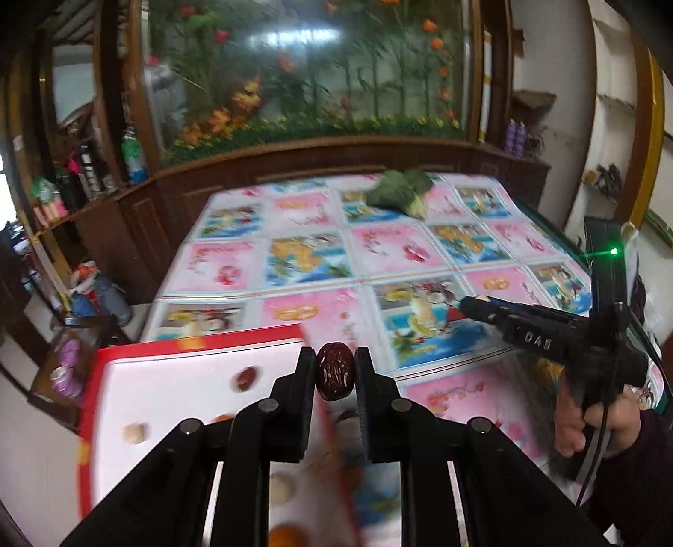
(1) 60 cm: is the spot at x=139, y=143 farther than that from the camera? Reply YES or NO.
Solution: YES
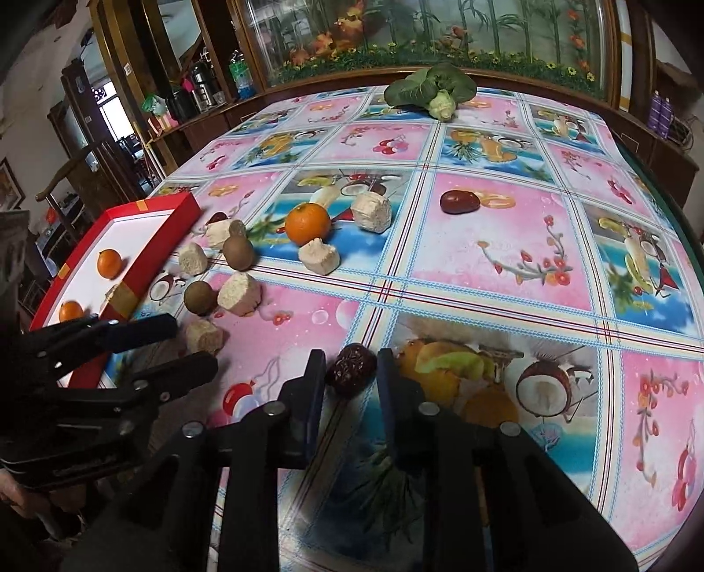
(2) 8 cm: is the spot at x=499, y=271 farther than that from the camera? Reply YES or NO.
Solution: YES
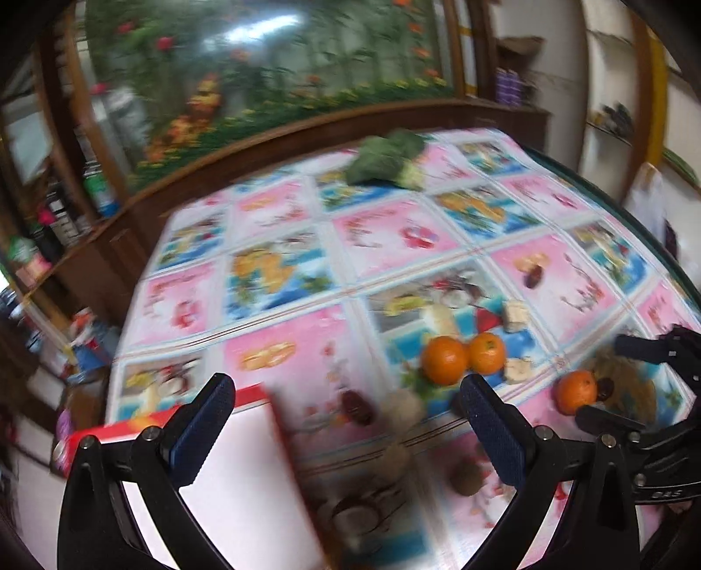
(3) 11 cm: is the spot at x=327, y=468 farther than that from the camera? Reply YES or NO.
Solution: YES
